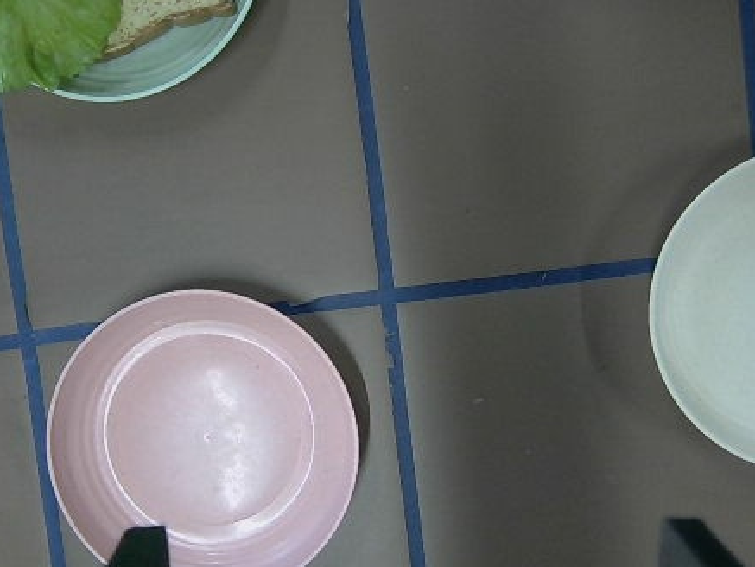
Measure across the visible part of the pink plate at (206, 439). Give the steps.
True span ≈ 20.1 cm
Opposite edges: (65, 372), (343, 514)
Span in pixels = sqrt((343 - 65)^2 + (514 - 372)^2) = 312 px
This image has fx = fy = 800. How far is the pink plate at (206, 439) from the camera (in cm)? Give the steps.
Distance from the camera = focal length * true span / span in pixels = 800 * 20.1 / 312 = 51.5 cm
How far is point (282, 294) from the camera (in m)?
0.527
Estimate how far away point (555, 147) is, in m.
0.510
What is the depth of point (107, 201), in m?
0.529
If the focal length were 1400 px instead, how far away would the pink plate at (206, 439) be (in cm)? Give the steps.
Distance from the camera = focal length * true span / span in pixels = 1400 * 20.1 / 312 = 90.2 cm
